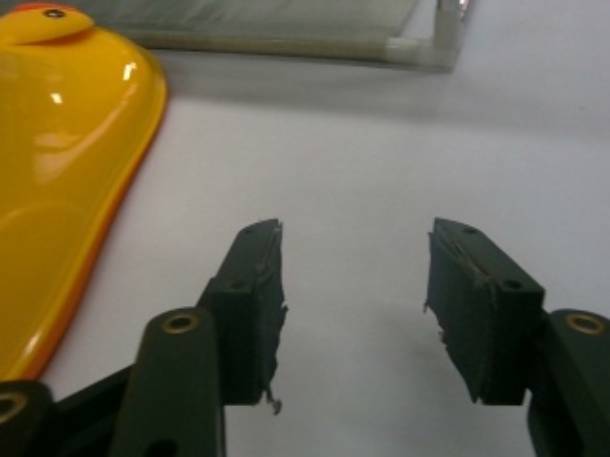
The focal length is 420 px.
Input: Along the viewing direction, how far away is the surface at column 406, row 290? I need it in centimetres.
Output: 13cm.
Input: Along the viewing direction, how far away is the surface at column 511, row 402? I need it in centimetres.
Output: 7cm.
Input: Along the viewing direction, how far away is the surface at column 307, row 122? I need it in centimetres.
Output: 19cm.
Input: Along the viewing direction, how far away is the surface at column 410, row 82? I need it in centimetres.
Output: 20cm.
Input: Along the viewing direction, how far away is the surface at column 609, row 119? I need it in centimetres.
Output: 16cm.
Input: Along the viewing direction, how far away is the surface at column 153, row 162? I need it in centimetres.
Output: 19cm.
